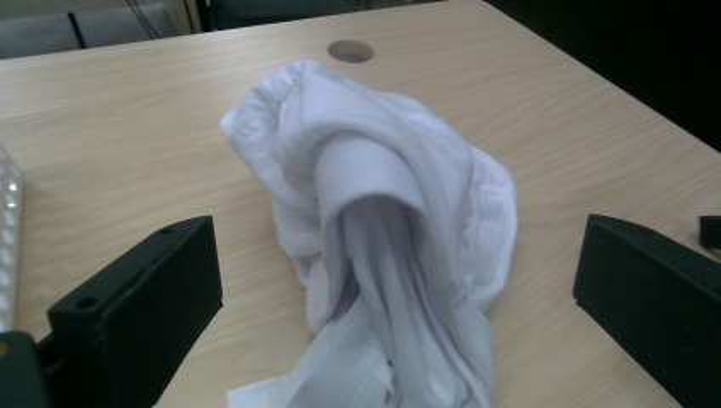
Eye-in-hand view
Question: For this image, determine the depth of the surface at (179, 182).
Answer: 10.3 inches.

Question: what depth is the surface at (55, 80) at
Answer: 12.6 inches.

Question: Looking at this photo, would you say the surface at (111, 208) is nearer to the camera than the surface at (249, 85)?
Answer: Yes.

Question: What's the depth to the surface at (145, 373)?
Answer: 2.5 inches.

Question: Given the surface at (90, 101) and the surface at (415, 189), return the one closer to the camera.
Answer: The surface at (415, 189).

